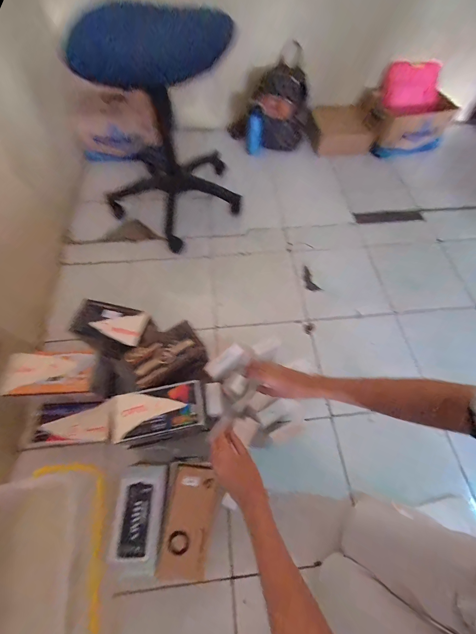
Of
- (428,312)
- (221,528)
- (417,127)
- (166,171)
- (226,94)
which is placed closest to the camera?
(221,528)

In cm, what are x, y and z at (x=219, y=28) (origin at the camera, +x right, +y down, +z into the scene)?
(-6.3, -94.8, 88.5)

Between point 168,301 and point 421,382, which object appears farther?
point 168,301

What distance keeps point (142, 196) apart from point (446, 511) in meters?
1.309

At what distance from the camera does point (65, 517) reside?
0.676m

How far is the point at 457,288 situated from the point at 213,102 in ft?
4.234

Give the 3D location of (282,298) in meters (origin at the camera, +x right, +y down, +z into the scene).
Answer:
(0.151, -0.060, 0.899)

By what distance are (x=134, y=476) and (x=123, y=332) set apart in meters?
0.304

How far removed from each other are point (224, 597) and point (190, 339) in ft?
2.118

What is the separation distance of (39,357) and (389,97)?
1.736m

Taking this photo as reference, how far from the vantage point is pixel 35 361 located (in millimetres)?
584

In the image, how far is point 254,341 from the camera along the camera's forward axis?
80.1 centimetres

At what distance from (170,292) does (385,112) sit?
3.916 ft

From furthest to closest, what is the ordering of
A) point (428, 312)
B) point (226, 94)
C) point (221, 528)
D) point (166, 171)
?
1. point (226, 94)
2. point (166, 171)
3. point (428, 312)
4. point (221, 528)

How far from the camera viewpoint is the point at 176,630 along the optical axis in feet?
1.958

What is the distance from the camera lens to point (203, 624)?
611 mm

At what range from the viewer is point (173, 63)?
107.2 cm

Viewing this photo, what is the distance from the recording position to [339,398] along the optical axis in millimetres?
433

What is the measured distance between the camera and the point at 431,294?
3.557ft

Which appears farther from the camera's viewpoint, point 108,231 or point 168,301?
point 108,231

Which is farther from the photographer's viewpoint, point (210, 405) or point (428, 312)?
point (428, 312)

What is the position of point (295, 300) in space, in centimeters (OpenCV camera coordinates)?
(19.5, -5.6, 89.9)

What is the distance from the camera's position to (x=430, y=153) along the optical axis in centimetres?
143.2
